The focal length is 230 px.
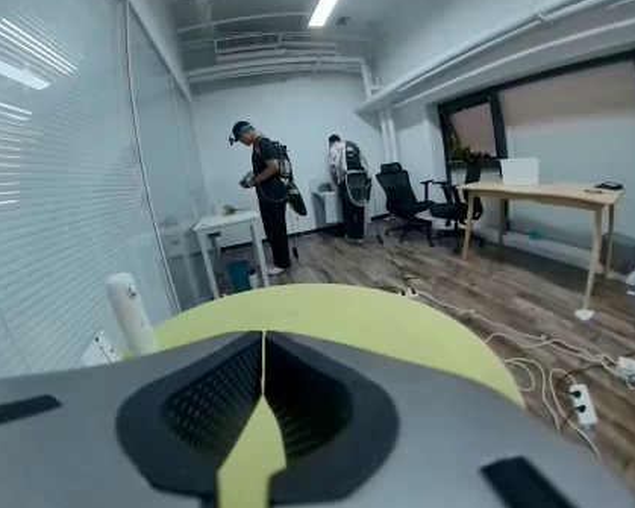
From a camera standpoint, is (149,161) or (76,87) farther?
(149,161)

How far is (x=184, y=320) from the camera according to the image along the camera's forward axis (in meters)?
0.556

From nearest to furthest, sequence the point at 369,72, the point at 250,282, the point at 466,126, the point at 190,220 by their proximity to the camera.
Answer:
the point at 190,220 < the point at 250,282 < the point at 466,126 < the point at 369,72

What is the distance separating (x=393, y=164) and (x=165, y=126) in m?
2.936

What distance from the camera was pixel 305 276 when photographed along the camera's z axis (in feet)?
7.707

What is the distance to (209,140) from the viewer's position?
272.5 cm

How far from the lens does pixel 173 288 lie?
1.147 meters

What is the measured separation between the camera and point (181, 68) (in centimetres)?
188.7

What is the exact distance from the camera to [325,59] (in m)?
2.592

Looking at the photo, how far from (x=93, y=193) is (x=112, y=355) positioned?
570 millimetres

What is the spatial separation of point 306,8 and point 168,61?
1.992 meters

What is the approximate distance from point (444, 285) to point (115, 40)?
271.2cm

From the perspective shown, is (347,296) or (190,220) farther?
(190,220)

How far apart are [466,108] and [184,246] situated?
349.0cm

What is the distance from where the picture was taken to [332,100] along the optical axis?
10.302 ft

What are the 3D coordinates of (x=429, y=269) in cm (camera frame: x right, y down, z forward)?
(106.5, 16.0, 216.6)

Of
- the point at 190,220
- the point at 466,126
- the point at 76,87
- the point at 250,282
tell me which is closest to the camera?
the point at 76,87

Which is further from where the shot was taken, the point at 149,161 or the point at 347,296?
the point at 149,161

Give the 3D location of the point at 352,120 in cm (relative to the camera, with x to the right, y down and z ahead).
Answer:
(63.6, -209.7, 332.2)

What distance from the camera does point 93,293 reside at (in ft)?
1.544

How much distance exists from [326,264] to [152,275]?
1.874 m

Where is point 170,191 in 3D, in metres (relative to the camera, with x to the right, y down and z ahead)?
(-1.010, -0.416, 1.322)

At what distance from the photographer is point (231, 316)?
0.584 m
